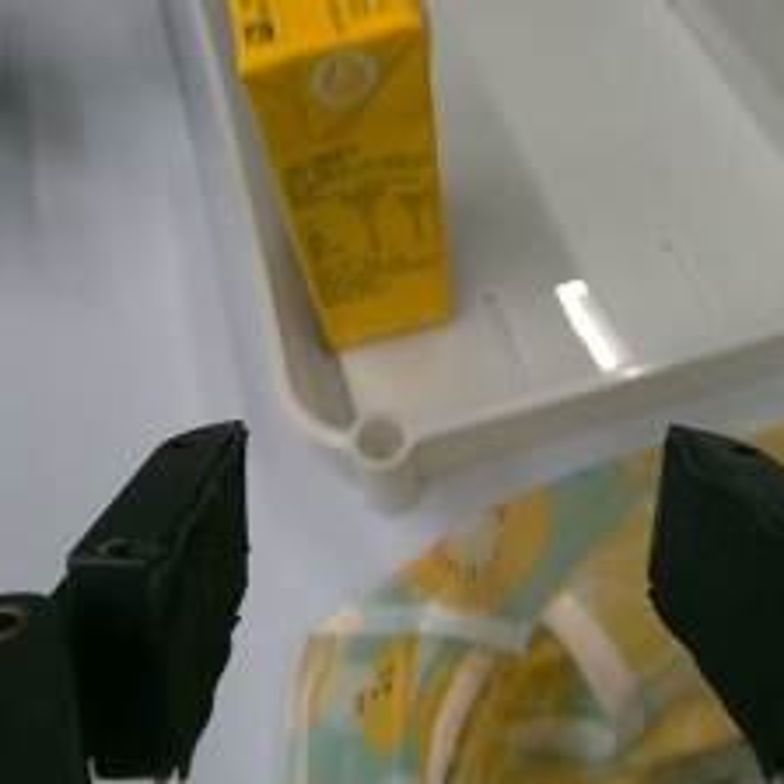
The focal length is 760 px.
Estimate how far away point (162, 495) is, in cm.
8.0
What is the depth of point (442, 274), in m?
0.23
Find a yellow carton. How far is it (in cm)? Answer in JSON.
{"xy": [334, 54], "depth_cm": 15.9}
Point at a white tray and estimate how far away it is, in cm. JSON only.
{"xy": [726, 218], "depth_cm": 25.9}
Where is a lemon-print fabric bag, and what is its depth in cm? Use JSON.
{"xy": [509, 712], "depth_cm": 14.5}
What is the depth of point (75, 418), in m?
0.25
